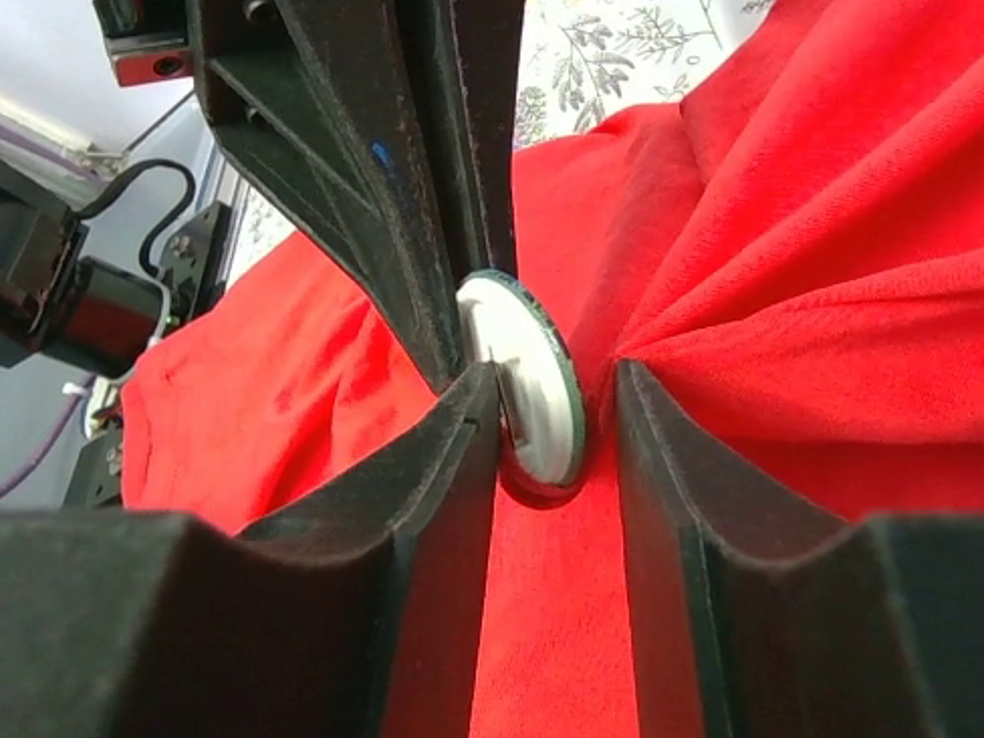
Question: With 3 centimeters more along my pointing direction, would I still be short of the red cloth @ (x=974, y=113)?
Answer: yes

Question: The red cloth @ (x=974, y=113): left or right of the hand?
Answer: Right.

